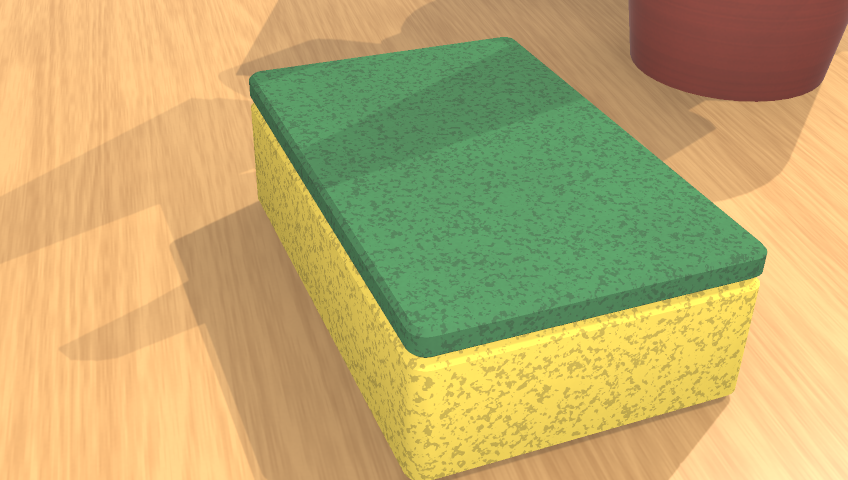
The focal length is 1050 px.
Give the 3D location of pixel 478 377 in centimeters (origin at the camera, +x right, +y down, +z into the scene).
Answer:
(0.9, 2.3, 17.6)

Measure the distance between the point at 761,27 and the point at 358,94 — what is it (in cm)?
13.3

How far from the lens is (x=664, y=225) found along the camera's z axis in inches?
7.66

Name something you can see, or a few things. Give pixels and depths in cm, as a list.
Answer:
- sponge [496, 251]: 18.6 cm

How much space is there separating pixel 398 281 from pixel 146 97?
167mm

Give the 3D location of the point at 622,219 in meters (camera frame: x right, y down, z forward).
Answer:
(0.037, -0.004, 0.196)

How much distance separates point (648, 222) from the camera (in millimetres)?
195

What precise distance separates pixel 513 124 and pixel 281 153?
5.1 cm

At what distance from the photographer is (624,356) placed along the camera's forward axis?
18.7 cm

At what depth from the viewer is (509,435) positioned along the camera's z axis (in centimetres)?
18.6

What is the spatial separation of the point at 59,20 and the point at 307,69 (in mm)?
157

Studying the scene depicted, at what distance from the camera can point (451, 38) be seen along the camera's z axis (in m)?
0.36

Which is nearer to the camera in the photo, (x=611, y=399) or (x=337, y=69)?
(x=611, y=399)

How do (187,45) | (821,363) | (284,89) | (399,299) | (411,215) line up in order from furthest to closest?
(187,45) > (284,89) > (821,363) > (411,215) > (399,299)

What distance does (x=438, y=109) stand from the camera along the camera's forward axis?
233 mm

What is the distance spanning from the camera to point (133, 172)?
0.912 ft

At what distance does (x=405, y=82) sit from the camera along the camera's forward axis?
24.5cm

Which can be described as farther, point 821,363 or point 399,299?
point 821,363
